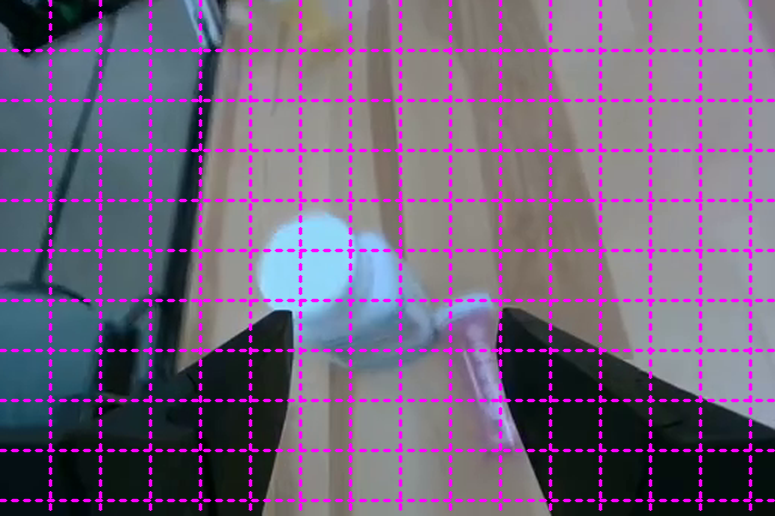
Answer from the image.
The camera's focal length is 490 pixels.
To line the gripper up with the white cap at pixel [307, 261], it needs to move 1.0 in left.
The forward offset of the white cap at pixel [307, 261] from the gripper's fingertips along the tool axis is 2.5 in.
